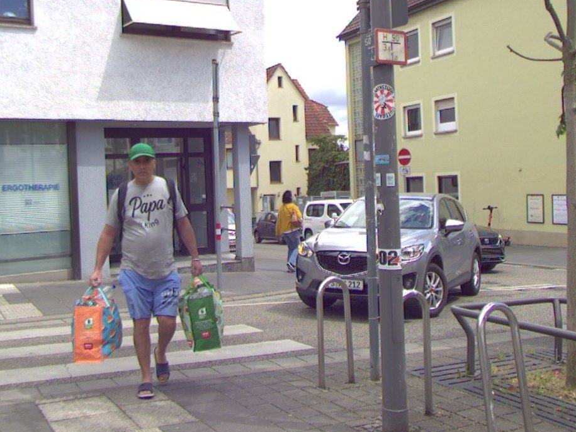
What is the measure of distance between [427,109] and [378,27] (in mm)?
21493

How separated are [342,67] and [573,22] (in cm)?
2489

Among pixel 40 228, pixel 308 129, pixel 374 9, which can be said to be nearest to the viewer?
pixel 374 9

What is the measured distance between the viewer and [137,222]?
4520mm

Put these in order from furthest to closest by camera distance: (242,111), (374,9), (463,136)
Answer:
(463,136)
(242,111)
(374,9)

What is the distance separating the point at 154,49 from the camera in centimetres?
1124

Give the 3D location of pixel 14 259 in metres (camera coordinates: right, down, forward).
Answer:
(-4.76, 0.73, 10.44)

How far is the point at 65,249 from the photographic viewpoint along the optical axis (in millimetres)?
10978

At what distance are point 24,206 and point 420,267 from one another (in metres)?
6.77

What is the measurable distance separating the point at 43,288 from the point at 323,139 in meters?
33.9

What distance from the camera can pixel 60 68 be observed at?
10.3 meters

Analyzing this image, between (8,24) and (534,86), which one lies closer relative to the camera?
(8,24)

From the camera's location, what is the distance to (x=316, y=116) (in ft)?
157

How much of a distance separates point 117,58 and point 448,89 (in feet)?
51.0

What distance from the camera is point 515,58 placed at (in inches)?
819

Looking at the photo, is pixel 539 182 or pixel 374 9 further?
pixel 539 182

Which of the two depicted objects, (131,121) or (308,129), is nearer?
(131,121)

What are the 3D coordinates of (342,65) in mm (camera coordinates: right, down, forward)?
(2513, -6772, 29112)

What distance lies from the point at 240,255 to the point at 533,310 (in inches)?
236

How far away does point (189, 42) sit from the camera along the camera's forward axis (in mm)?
11681

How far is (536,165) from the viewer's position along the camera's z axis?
20428 mm

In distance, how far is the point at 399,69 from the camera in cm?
2570

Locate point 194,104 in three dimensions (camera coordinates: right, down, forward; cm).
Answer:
(-180, -205, 1173)
